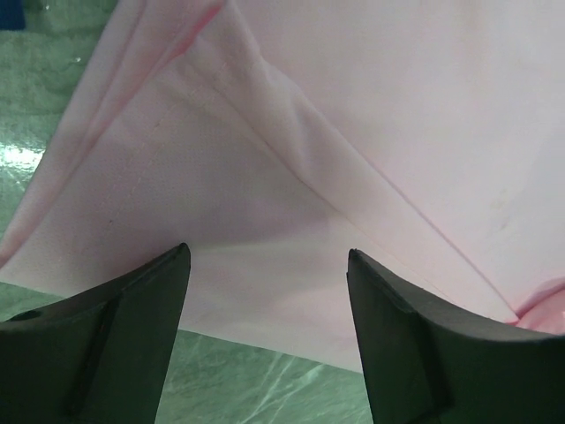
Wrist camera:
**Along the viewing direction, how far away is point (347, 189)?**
About 178mm.

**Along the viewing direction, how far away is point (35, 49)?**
About 104mm.

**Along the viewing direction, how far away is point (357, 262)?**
About 131mm.

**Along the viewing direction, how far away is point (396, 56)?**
About 152mm.

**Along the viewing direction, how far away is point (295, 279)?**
About 194mm.

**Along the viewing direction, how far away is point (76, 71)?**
About 110mm.

